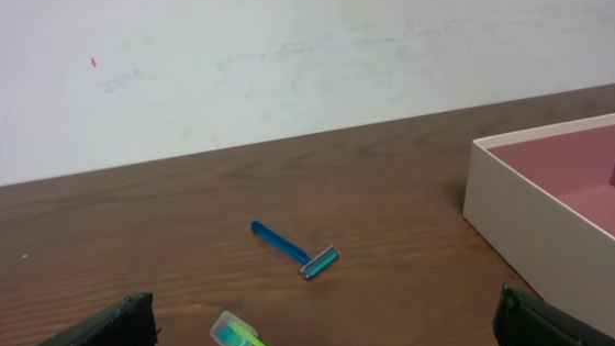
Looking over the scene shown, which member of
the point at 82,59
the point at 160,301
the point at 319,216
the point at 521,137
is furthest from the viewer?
the point at 82,59

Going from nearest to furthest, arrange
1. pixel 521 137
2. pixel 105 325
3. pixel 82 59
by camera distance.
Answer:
1. pixel 105 325
2. pixel 521 137
3. pixel 82 59

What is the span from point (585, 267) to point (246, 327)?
248 mm

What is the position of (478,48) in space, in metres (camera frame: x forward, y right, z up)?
(0.598, 0.290, 0.210)

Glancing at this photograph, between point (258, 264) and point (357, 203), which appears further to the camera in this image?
point (357, 203)

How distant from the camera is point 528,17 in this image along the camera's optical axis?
1.924ft

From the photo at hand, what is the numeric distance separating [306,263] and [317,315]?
0.196 feet

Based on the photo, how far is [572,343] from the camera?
2.38 inches

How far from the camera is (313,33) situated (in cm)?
54.6

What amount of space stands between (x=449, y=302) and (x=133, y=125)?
0.515m

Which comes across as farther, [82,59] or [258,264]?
[82,59]

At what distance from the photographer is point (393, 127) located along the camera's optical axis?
0.611m

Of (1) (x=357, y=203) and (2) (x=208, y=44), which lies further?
(2) (x=208, y=44)

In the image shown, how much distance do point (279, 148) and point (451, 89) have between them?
1.061 feet

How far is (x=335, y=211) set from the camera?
0.419m

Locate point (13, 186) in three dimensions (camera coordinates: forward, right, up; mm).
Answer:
(575, -467, -21)

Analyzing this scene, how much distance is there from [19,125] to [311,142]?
17.41 inches

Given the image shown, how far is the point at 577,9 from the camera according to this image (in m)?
0.593

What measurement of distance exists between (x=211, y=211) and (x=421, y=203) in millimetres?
256

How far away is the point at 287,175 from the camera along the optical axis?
1.671ft

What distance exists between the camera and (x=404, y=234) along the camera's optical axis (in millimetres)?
370

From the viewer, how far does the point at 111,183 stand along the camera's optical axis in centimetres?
54.5

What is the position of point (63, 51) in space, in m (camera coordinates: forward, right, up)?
(0.505, -0.339, 0.169)
